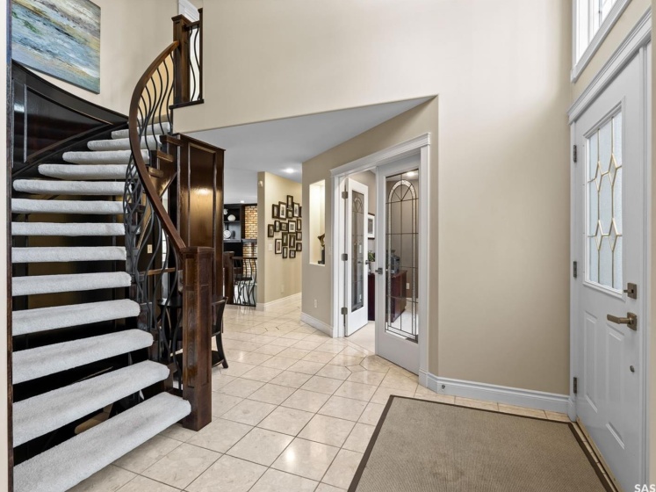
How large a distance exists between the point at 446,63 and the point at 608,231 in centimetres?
175

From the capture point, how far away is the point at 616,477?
1.67 meters

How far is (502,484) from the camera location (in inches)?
66.2

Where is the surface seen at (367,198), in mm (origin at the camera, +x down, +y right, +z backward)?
(-706, 584, -4818)

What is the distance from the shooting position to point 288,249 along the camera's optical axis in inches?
268

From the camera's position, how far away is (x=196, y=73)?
181 inches

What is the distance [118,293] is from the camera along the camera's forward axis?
10.4ft

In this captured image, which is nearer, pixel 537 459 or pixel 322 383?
pixel 537 459

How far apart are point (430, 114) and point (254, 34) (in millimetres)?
2023

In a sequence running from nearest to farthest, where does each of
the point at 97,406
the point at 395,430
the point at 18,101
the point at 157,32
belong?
the point at 97,406 → the point at 395,430 → the point at 18,101 → the point at 157,32

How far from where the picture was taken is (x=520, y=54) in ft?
8.04

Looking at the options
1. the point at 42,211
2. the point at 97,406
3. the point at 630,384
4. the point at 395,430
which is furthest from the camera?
the point at 42,211

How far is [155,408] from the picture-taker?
6.72 feet

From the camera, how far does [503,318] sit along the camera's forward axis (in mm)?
2531

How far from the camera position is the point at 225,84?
3.55m

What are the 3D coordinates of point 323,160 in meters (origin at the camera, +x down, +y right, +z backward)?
(-1.20, -0.06, -4.61)

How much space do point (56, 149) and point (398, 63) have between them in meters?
3.57

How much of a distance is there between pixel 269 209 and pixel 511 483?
525cm

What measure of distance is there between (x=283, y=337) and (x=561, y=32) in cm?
413

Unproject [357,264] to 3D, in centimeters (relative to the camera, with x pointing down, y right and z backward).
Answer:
(25, 42, -455)

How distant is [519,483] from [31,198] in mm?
4240

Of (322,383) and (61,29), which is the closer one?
(322,383)

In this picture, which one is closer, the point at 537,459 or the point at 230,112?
the point at 537,459
